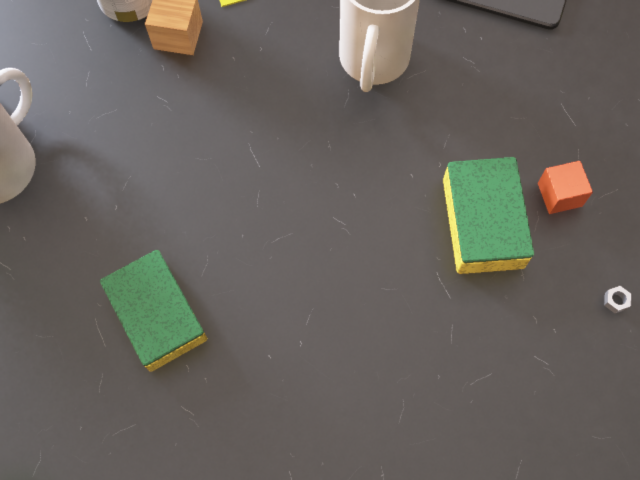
Question: Checking: how far is the mug at x=378, y=33 from the sponge at x=153, y=310? Roughly is fine.
Answer: Somewhere around 30 centimeters.

Question: How far away does the mug at x=378, y=33 sit from the point where this was shot? Roughly is fine.
Answer: Its depth is about 70 centimeters.

Question: Camera-to-sponge at x=153, y=310 range? Roughly is fine.
Answer: Around 68 centimeters.

Question: depth from camera for the cube at x=564, y=187
Roughly is fine.
Answer: Its depth is about 71 centimeters.

Question: the depth at the spot at pixel x=479, y=211? Roughly is fine.
Answer: Approximately 70 centimeters.

Question: Measure the cube at x=564, y=187 to the spot at pixel x=474, y=224, straight line. Roughly is fine.
Answer: Somewhere around 9 centimeters.

